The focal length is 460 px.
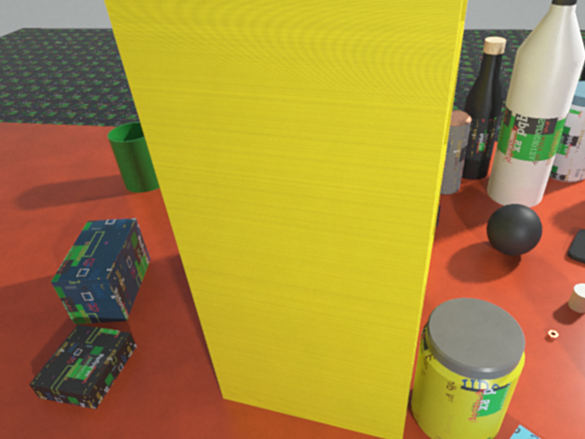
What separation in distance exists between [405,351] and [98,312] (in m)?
0.407

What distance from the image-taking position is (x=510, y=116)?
0.674m

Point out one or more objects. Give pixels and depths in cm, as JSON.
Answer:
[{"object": "ball", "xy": [514, 230], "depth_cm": 59.8}, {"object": "mug", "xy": [133, 157], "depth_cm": 81.5}, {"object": "box", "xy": [84, 366], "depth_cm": 51.5}]

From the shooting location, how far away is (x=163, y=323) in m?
0.594

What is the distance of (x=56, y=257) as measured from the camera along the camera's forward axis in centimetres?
72.2

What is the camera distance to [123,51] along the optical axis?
284 millimetres

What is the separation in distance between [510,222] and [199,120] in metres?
0.470

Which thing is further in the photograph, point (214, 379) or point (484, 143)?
point (484, 143)

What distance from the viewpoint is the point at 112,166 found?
0.945 metres

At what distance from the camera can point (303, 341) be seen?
1.292 feet

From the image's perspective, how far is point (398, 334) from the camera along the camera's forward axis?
1.148 feet

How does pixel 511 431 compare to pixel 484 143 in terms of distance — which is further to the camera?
pixel 484 143

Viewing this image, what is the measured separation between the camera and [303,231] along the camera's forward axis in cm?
32.0

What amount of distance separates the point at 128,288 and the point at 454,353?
16.74 inches

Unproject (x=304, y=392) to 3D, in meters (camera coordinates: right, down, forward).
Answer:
(0.012, 0.168, 0.441)

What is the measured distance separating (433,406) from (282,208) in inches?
9.50

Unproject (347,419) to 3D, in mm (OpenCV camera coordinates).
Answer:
(54, 197, 444)
